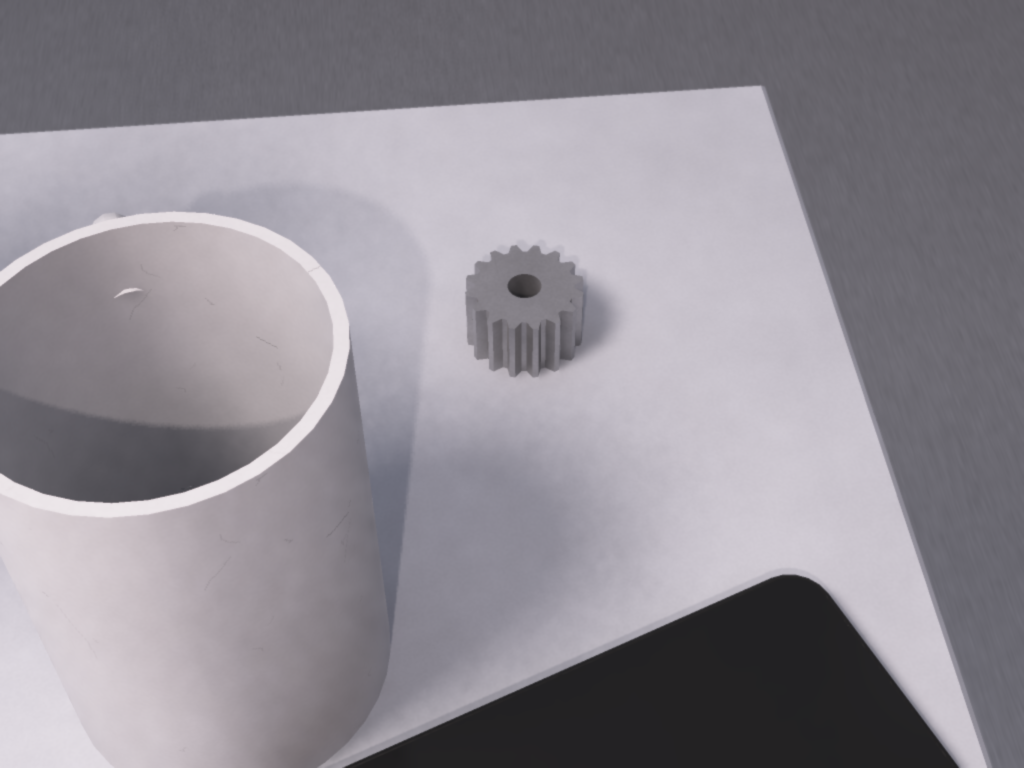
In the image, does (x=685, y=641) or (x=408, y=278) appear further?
(x=408, y=278)

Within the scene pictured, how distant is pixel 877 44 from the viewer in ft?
5.600

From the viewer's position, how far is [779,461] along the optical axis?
393 millimetres

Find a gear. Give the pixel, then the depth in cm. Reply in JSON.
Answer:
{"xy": [524, 310], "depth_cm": 40.3}

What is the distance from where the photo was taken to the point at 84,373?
12.49 inches

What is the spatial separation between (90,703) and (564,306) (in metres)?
0.167

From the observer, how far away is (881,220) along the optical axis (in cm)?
150.8

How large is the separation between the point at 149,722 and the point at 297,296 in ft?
0.310

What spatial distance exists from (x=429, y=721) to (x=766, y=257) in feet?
0.604

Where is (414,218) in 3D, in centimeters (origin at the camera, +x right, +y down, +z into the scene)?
(-3.1, -5.2, 45.8)

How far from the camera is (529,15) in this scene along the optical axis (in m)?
1.750

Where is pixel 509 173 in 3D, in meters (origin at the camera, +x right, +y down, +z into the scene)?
(-0.001, -0.068, 0.472)

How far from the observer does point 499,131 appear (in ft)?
1.594

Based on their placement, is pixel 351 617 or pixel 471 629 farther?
pixel 471 629

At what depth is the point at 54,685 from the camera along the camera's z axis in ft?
1.149

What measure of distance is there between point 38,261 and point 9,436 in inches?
1.50

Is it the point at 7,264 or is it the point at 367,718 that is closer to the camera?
the point at 367,718

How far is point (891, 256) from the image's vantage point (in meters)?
1.473
